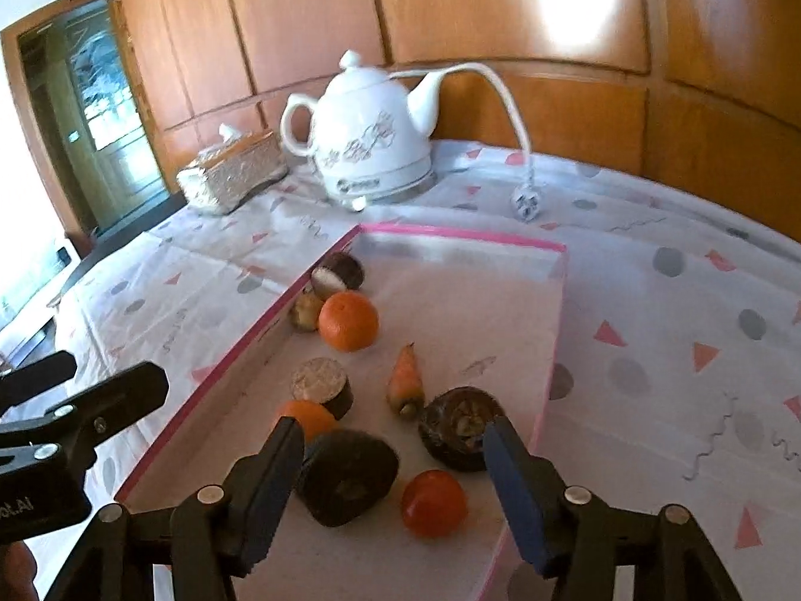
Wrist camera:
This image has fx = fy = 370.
Would the white electric kettle at (369, 131) need a longer hook than the orange at (346, 318) to pull it in to the camera?
yes
To reach the silvery tissue box at (238, 168) from the image centre, should the gripper move towards or away from the image's left edge?
towards
